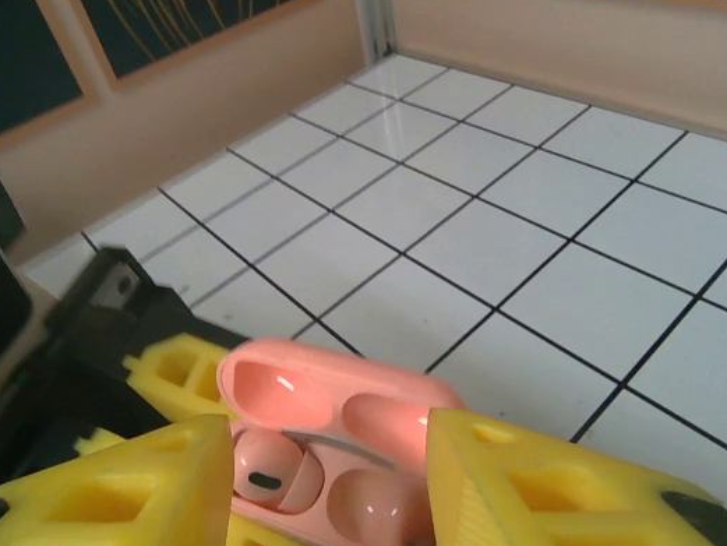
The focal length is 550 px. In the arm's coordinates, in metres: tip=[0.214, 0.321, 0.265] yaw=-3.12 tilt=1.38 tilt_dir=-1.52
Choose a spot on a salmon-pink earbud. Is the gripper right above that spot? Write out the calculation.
Salmon-pink earbud: at (279, 475)
Spot straight below the gripper: (360, 536)
Gap right in the image ≈ -0.015 m
Gap up in the image ≈ 0.008 m
Image right, in the arm's axes = (cos(yaw), sin(yaw)) = (cos(-3.12), sin(-3.12)) = (-1.000, -0.022)
Image up, in the arm's axes = (-sin(yaw), cos(yaw)) = (0.022, -1.000)
Move = gap right × image right + gap up × image up = -0.015 × (-1.000, -0.022) + 0.008 × (0.022, -1.000) = (0.015, -0.008) m
Goal = tip + move = (0.214, 0.321) + (0.015, -0.008) = (0.229, 0.313) m
Length of the move = √(0.015² + (-0.008)²) = 0.017 m
Lined up (within 0.02 m)? 0.017 < 0.02, so yes
